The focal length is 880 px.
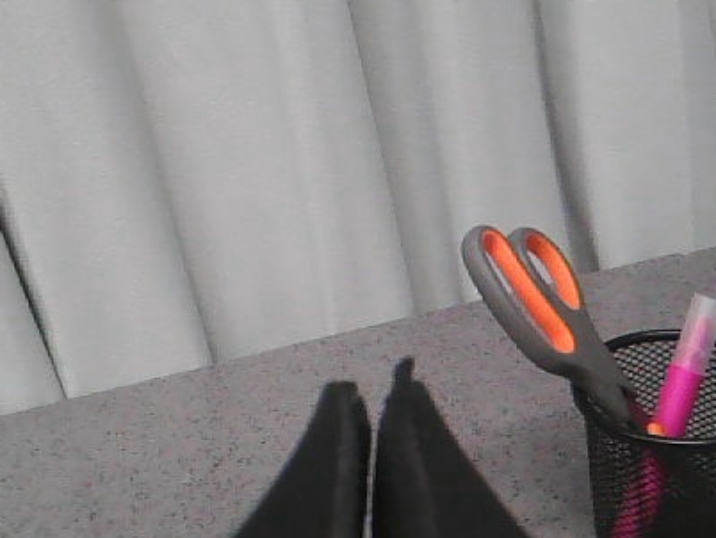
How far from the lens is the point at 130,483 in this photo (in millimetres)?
546

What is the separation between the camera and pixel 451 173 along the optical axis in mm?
656

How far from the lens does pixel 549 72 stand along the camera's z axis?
26.38 inches

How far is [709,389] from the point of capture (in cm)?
40.7

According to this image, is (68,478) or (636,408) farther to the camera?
(68,478)

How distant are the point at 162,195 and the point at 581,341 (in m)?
0.346

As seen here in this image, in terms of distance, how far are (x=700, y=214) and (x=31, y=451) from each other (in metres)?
0.523

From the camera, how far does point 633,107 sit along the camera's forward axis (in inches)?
25.89

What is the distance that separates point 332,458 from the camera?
9.1 centimetres

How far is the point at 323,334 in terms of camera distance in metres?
0.685

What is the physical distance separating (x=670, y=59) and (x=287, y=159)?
0.959 ft

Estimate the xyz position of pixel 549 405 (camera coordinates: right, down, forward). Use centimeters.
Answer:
(11.9, 8.4, 55.1)

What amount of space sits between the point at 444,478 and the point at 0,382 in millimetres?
609

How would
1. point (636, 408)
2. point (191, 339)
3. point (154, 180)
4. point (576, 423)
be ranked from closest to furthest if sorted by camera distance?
point (636, 408) < point (576, 423) < point (154, 180) < point (191, 339)

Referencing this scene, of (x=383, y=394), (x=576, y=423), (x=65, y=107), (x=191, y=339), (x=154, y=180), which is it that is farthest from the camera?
(x=191, y=339)

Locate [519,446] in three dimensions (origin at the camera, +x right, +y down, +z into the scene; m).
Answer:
(0.094, 0.102, 0.520)

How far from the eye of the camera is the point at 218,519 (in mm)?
503

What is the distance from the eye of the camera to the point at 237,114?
62.4 cm

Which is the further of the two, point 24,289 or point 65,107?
point 24,289

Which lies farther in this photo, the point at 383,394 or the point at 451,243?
the point at 451,243

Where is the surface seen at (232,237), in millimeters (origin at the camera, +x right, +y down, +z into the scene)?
(-95, -24, 664)

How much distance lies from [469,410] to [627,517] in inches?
7.13

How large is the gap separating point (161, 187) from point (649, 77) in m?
0.369
